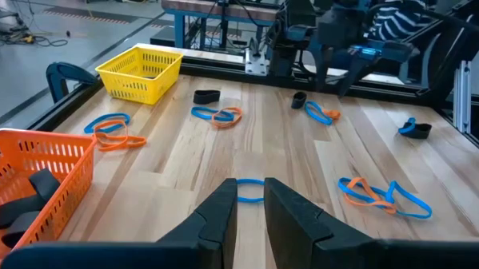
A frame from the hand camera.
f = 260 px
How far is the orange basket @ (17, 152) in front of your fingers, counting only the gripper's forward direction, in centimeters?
18.0 centimeters more.
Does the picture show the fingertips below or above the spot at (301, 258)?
The fingertips appear above the spot at (301, 258) in the picture.
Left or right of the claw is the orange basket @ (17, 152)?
That's left.
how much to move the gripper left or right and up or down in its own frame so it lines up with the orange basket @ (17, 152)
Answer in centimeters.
Move 25.8 centimeters left and 5.3 centimeters down.
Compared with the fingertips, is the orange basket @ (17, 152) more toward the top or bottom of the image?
The orange basket @ (17, 152) is nearer the top of the image than the fingertips.
